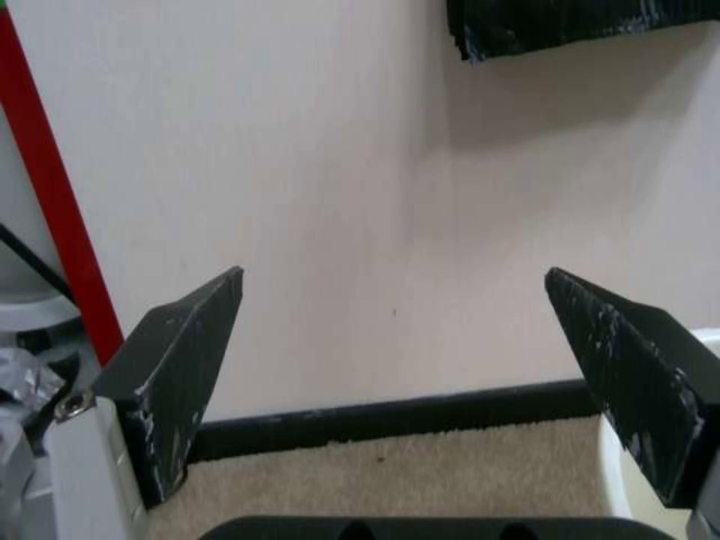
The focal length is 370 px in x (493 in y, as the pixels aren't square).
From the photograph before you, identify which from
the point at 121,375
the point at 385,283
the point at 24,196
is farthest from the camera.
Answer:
the point at 24,196

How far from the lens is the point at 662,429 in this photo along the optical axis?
75mm

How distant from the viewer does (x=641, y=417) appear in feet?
0.27

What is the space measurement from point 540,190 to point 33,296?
93.0cm

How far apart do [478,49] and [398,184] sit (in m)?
0.14

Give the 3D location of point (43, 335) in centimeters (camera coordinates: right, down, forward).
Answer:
(-68.2, 10.4, 78.0)

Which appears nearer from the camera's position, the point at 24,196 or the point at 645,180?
the point at 645,180

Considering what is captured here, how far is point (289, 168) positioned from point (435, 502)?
36.4 centimetres

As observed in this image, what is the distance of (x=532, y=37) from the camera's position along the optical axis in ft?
1.01

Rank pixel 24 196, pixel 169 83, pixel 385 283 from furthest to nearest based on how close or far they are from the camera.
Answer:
pixel 24 196 > pixel 385 283 > pixel 169 83

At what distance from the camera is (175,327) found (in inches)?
3.51

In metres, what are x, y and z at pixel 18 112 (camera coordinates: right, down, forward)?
(-0.486, -0.169, 0.517)

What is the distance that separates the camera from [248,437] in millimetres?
551

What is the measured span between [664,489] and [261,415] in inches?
21.01

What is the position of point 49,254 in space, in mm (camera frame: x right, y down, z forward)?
(-580, -23, 677)

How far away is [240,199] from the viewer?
429mm

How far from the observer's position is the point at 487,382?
531 millimetres

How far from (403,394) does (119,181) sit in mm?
419

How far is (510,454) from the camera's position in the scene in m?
0.51

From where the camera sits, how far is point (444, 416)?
54.0cm

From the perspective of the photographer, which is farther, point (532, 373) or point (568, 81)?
point (532, 373)

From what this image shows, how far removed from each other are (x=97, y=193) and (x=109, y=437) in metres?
0.45

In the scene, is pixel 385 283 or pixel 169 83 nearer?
pixel 169 83
